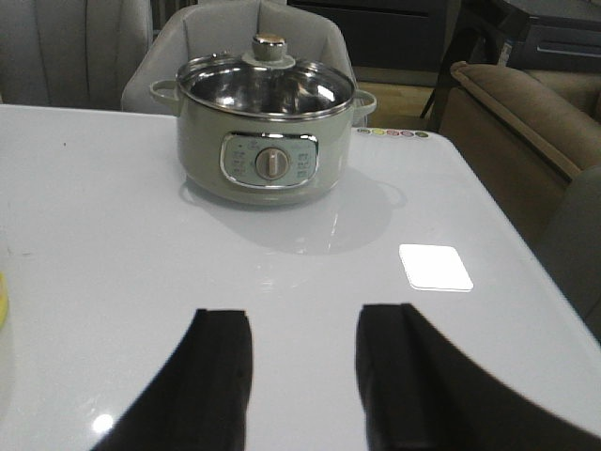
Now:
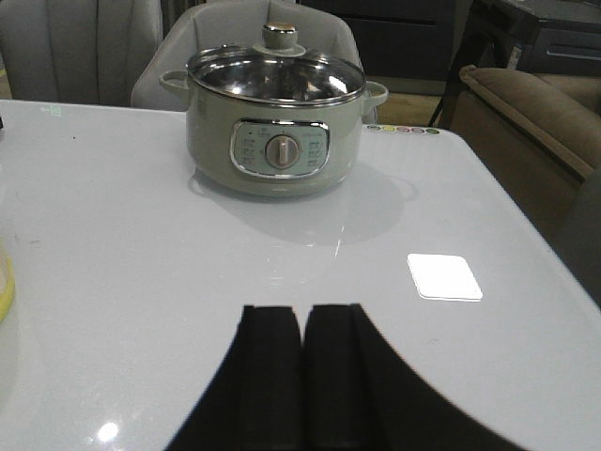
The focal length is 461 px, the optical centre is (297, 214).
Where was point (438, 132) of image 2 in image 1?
[427, 135]
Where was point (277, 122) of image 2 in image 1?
[267, 135]
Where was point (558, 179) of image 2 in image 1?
[545, 179]
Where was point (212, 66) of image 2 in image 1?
[202, 75]
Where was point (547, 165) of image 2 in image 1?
[535, 164]
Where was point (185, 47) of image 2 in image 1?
[175, 48]
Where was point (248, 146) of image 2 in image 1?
[238, 158]
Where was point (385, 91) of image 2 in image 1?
[374, 100]
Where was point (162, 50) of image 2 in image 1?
[153, 50]
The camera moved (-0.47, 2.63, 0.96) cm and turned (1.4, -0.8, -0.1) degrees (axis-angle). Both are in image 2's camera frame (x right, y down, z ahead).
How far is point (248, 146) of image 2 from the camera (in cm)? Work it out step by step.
Same point in image 1: (238, 158)
Lens distortion: small
Without the rotation = (238, 158) rotated by (-1.4, 0.8, 0.1) degrees = (245, 169)
Parallax in y = 169 − 146 = 23 px
Pixels from centre = 169 − 214 = -45 px
Depth = (focal length × move down − pixels from centre × move ahead) ÷ parallax = (461 × 2.63 − (-45) × 0.96) ÷ 23 = (1212.43 − (-43.2)) ÷ 23 = 1255.63 ÷ 23 = 54.6 cm
